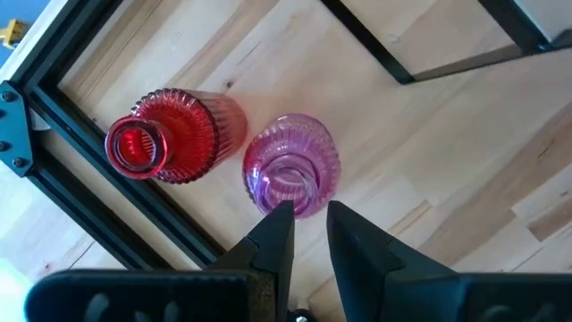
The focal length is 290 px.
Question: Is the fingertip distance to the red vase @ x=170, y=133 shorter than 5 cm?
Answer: No

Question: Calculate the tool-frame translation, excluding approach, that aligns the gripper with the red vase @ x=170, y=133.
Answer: Left: 6.8 cm and up: 2.1 cm

